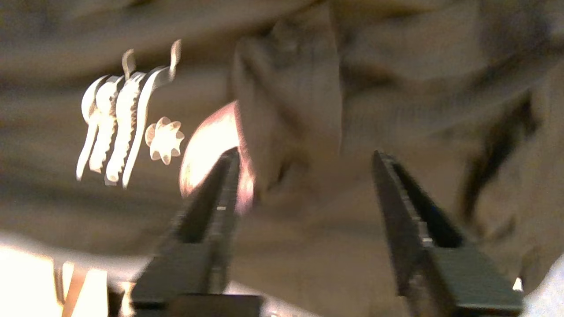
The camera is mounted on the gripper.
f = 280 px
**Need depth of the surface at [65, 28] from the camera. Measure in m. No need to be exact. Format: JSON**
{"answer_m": 0.17}

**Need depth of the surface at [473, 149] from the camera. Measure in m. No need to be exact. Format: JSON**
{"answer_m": 0.18}

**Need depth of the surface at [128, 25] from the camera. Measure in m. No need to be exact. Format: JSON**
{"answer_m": 0.17}

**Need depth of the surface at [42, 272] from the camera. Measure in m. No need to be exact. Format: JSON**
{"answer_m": 0.23}

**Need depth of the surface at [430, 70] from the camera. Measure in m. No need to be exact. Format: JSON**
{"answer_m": 0.17}

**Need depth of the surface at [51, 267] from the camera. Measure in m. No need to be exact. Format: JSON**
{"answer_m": 0.23}

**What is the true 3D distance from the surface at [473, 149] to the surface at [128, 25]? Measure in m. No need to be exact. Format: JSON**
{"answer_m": 0.23}

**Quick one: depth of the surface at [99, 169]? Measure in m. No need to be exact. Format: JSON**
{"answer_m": 0.20}

